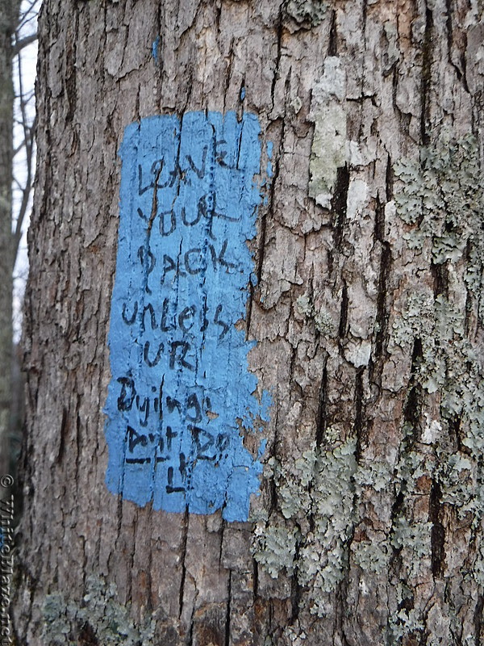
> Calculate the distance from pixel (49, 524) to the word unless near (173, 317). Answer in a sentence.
As the crow flies, pixel (49, 524) to the word unless near (173, 317) is 10.7 cm.
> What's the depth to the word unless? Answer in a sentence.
The word unless sits 29.5 cm from the camera.
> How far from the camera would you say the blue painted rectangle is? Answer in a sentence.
In camera coordinates, the blue painted rectangle has a depth of 29.3 cm.
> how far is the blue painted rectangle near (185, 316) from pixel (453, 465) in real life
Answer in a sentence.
The distance of pixel (453, 465) from the blue painted rectangle near (185, 316) is about 11.6 cm.
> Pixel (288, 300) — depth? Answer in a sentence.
From the lens, pixel (288, 300) is about 28.6 cm away.
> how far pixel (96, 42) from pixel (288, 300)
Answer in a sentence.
The Euclidean distance from pixel (96, 42) to pixel (288, 300) measures 13.6 cm.
